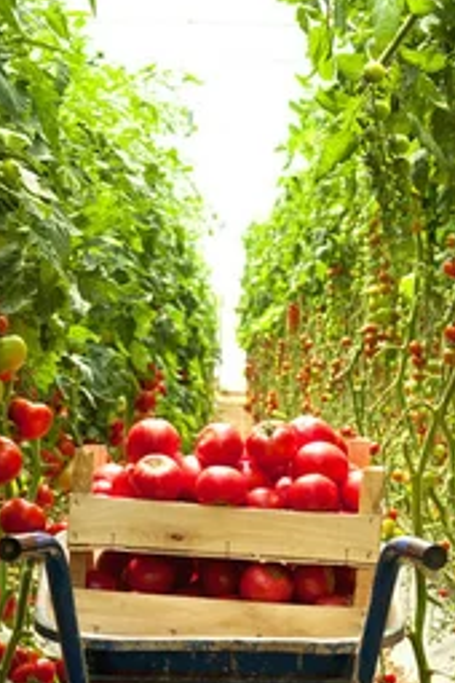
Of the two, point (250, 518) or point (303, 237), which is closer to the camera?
point (250, 518)

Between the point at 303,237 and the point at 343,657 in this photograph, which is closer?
the point at 343,657

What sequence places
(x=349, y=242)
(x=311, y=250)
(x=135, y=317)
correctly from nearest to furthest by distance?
1. (x=135, y=317)
2. (x=349, y=242)
3. (x=311, y=250)

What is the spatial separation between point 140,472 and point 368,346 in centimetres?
220

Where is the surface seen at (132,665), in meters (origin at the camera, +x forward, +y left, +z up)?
(3.41, 0.18, -0.62)

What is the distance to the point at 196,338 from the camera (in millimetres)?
10710

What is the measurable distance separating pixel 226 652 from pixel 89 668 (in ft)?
0.94

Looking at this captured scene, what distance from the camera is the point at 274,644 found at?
3.35 meters

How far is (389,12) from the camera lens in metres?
3.24

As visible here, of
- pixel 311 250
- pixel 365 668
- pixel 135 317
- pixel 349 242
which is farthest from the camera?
pixel 311 250

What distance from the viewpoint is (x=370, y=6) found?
338cm

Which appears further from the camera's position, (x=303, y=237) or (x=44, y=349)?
(x=303, y=237)

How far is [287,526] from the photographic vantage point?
3.59m

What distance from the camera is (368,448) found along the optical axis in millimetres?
4424

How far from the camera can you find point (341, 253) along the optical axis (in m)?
7.58

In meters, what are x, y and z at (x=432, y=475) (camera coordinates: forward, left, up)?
(4.19, -0.48, -0.31)

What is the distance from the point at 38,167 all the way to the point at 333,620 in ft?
3.62

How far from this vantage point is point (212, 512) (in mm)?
3600

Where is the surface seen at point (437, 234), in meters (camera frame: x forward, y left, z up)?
(4.78, -0.55, 0.28)

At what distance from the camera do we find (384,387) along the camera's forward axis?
6989 mm

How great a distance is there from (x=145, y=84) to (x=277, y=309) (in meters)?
3.32

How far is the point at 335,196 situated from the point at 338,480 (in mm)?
3418

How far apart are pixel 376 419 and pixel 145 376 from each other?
1.22m
